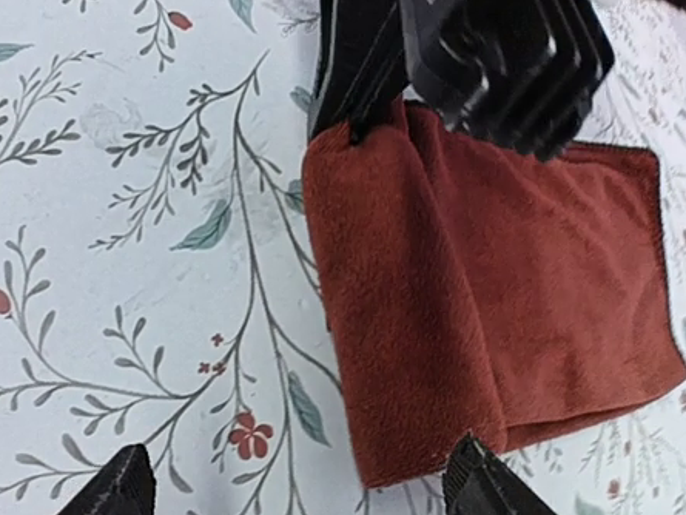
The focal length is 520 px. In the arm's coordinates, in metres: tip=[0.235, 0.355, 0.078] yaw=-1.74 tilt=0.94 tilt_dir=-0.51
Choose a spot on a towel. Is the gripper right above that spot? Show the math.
Towel: pixel (495, 284)
Going straight down, the gripper lands at: (209, 450)
Offset right in the picture ≈ 0.114 m
Offset up in the picture ≈ 0.060 m
Picture right, in the arm's axes = (cos(yaw), sin(yaw)) = (cos(-1.74), sin(-1.74)) = (-0.168, -0.986)
Picture up, in the arm's axes = (-sin(yaw), cos(yaw)) = (0.986, -0.168)
Move = offset right * picture right + offset up * picture up = 0.114 * (-0.168, -0.986) + 0.060 * (0.986, -0.168) = (0.040, -0.122) m
New position = tip + move = (0.235, 0.355) + (0.040, -0.122) = (0.275, 0.233) m
Distance to move = sqrt(0.040^2 + (-0.122)^2) = 0.128 m
Lined up (within 0.02 m)? 0.128 >= 0.02, so no
